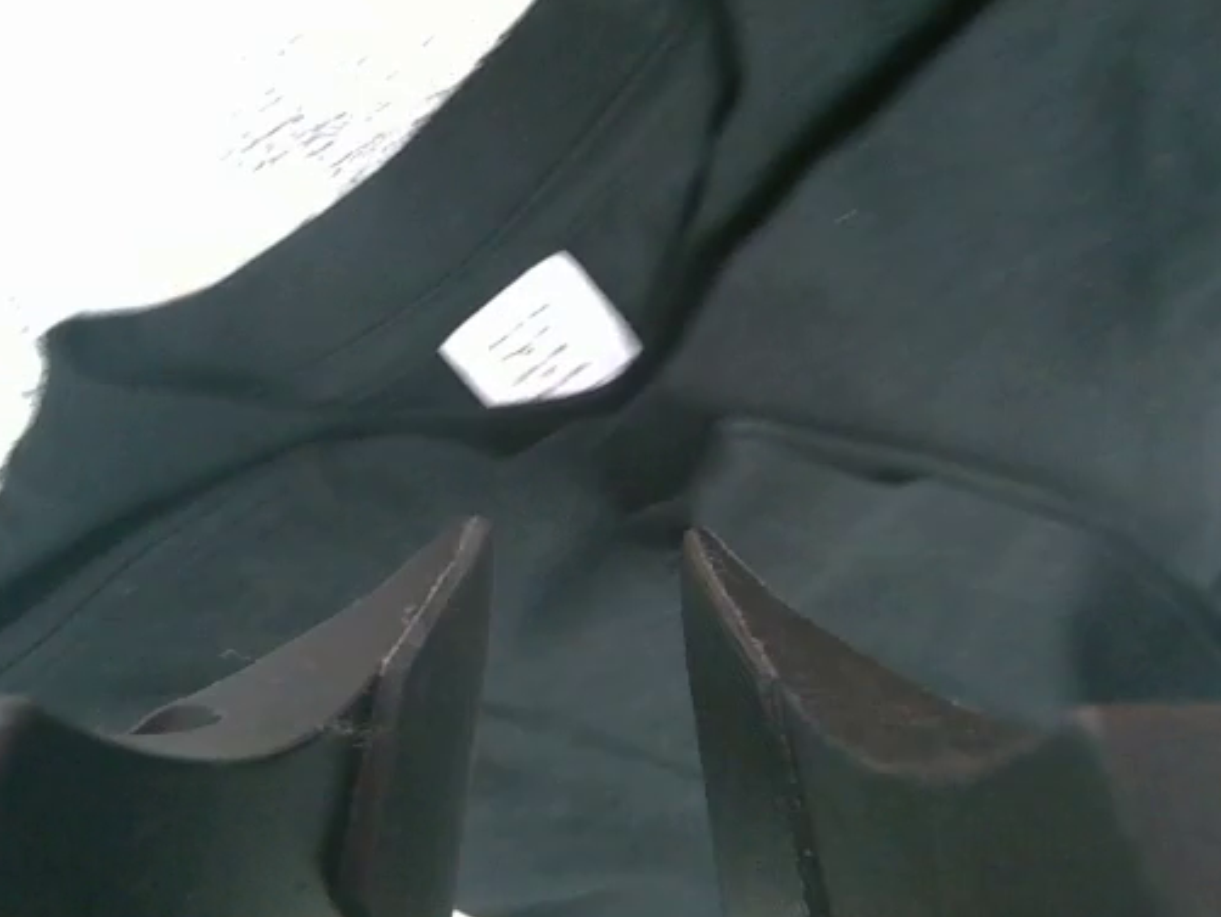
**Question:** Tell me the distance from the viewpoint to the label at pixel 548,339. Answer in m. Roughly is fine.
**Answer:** Approx. 0.19 m

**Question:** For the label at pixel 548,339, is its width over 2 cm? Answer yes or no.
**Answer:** Yes

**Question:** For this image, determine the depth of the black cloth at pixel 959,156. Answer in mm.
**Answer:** Approx. 184 mm

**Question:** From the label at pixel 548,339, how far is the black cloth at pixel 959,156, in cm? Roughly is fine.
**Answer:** Approx. 9 cm

